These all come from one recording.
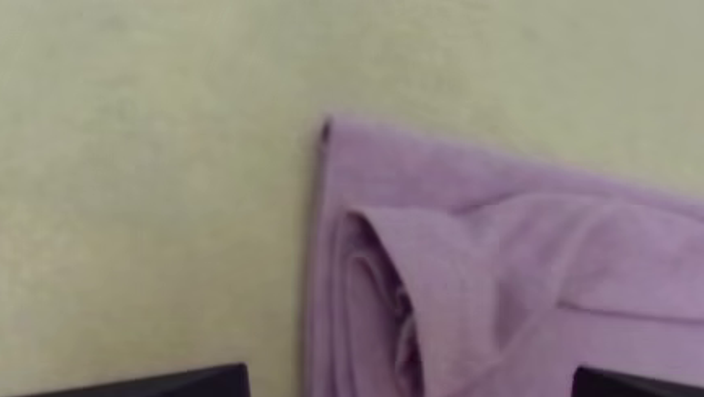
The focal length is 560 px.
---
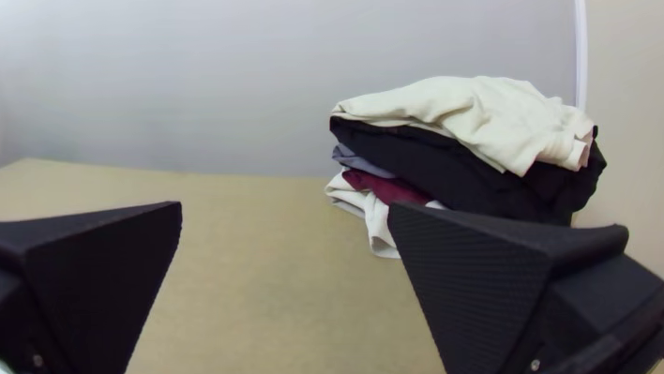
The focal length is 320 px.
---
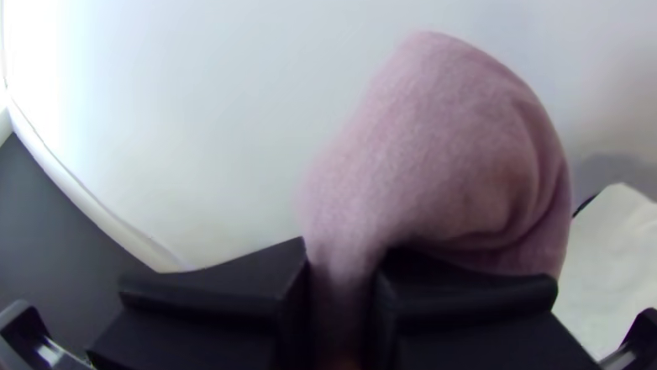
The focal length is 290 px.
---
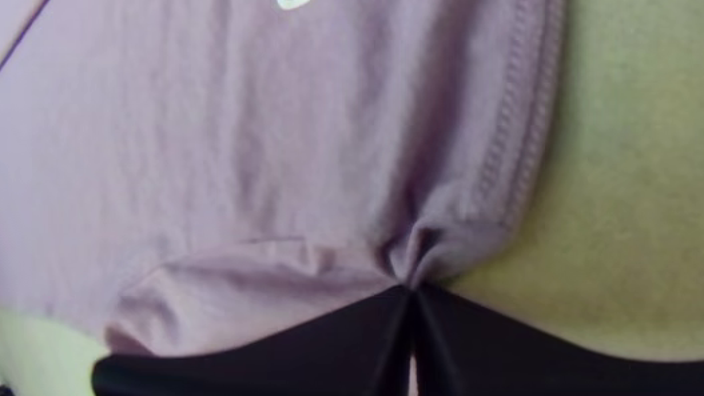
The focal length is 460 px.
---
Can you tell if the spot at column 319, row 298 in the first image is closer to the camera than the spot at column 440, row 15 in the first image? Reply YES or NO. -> YES.
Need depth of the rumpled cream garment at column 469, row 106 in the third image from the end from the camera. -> The depth is 28.3 cm.
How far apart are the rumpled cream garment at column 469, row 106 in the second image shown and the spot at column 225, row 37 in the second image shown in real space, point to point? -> It comes to 50.2 cm.
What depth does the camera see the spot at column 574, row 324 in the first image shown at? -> The camera is 19.3 cm from the spot at column 574, row 324 in the first image shown.
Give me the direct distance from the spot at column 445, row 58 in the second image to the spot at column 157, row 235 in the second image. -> I get 62.4 cm.
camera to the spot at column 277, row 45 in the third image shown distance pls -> Roughly 30.5 cm from the viewpoint.
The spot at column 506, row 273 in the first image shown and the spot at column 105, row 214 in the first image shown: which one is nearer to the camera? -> The spot at column 105, row 214 in the first image shown is closest.
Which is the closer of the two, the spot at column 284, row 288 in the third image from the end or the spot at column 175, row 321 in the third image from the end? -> That would be the spot at column 175, row 321 in the third image from the end.
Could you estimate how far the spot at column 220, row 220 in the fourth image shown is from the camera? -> It's roughly 14.4 cm from the lens.
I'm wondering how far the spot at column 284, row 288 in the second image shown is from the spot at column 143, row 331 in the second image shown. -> My estimate is 13.9 cm.
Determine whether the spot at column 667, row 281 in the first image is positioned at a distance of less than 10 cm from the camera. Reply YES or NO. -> NO.
